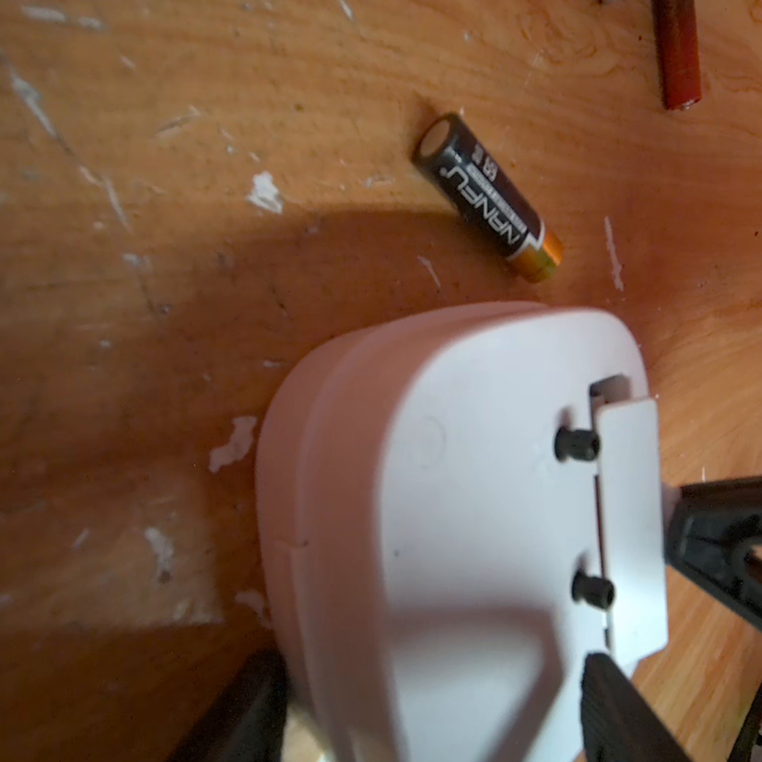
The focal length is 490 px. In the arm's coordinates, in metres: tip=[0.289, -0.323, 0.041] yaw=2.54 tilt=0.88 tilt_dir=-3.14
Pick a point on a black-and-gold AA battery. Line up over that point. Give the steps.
Black-and-gold AA battery: at (453, 159)
Spot straight below the gripper: (436, 677)
Gap right in the image ≈ 0.016 m
Gap up in the image ≈ 0.101 m
Image right, in the arm's axes = (cos(yaw), sin(yaw)) = (cos(2.54), sin(2.54)) = (-0.824, 0.566)
Image up, in the arm's axes = (-sin(yaw), cos(yaw)) = (-0.566, -0.824)
Move = gap right × image right + gap up × image up = 0.016 × (-0.824, 0.566) + 0.101 × (-0.566, -0.824) = (-0.070, -0.074) m
New position = tip + move = (0.289, -0.323) + (-0.070, -0.074) = (0.219, -0.397) m
Distance to move = √((-0.070)² + (-0.074)²) = 0.102 m
Already lined up (within 0.02 m)? 0.102 ≥ 0.02, so no
